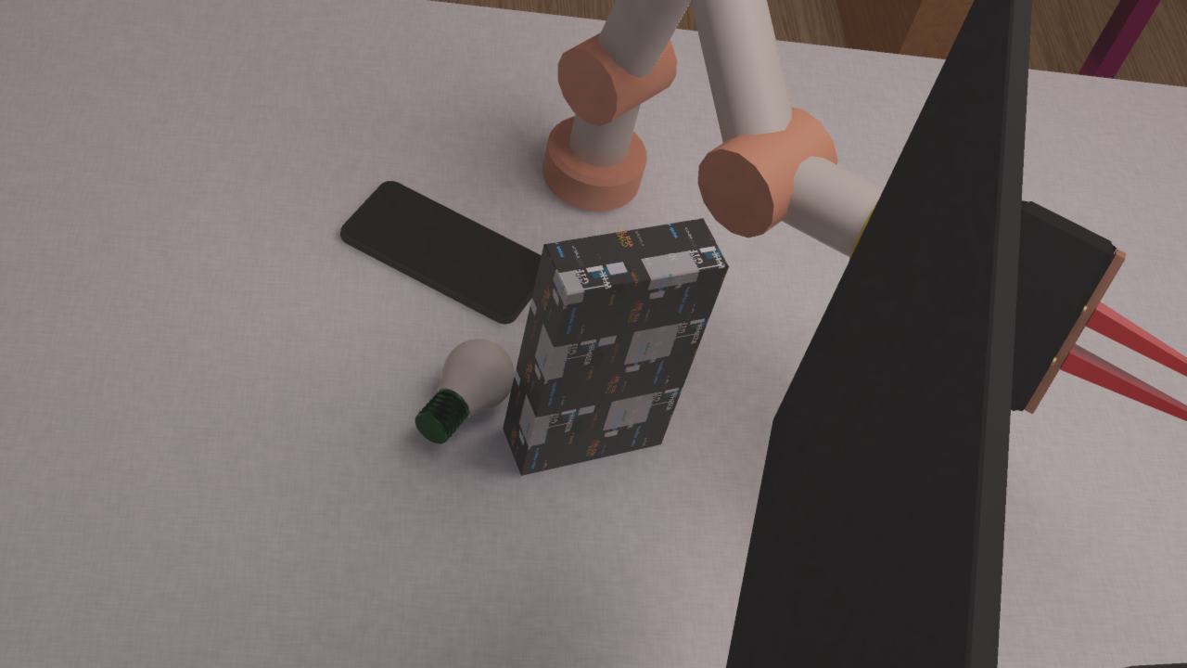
How far away from the viewer does the box at (610, 342) sit in centimetres? Roughly is fine. 83 centimeters.
How far away from the viewer does the spot at pixel (1182, 458) sit in centimetres? Roughly is fine. 103 centimeters.
How far away from the viewer does the bulb at (466, 388) sit in centimetres? Roughly is fine. 91 centimeters.
